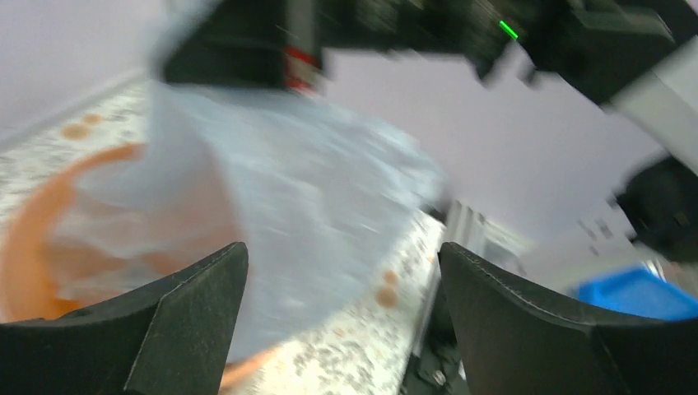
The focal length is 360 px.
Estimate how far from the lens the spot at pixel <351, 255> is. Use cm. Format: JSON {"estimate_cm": 19.5}
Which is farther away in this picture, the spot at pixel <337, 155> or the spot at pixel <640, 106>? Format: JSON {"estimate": "spot at pixel <640, 106>"}
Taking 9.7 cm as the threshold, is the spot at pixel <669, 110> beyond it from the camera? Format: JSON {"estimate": true}
